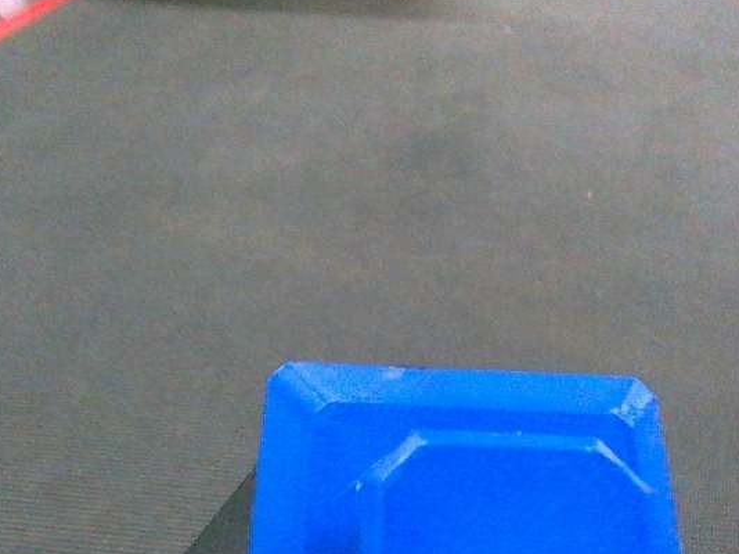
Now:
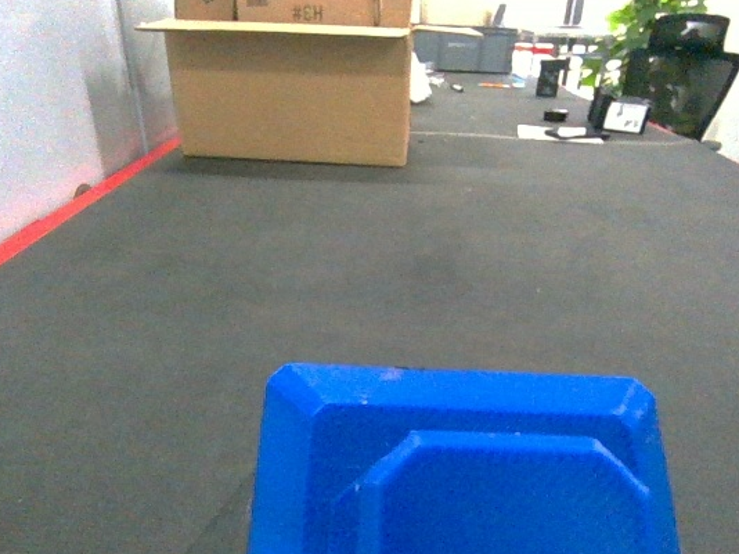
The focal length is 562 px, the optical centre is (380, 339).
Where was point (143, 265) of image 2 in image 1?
[38, 141]
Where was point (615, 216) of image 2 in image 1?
[709, 73]
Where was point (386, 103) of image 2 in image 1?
out of view
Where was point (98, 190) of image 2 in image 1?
[11, 23]
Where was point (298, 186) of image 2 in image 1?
[277, 22]
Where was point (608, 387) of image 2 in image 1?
on the gripper
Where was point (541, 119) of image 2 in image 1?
out of view
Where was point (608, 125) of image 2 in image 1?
out of view
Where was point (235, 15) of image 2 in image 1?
out of view
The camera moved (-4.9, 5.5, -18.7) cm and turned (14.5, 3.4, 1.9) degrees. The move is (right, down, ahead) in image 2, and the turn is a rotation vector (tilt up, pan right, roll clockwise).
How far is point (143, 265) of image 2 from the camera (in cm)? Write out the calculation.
Same point in image 1: (38, 141)
Lens distortion: small
With the camera's turn undone = (38, 141) rotated by (-14.5, -3.4, -1.9) degrees = (6, 298)
Shift in x = 6 - 143 = -137 px
Pixels from centre = 6 - 380 = -374 px
Depth = (focal length · move right - pixels from centre · move ahead) / shift = (562 · (-4.9) - (-374) · (-18.7)) / (-137) = (-2753.8 - 6993.8) / (-137) = -9747.6 / (-137) = 71.2 cm
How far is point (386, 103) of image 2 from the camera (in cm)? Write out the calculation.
Same point in image 1: out of view, so can't triangulate
Depth by eye ≈ 108.3 cm
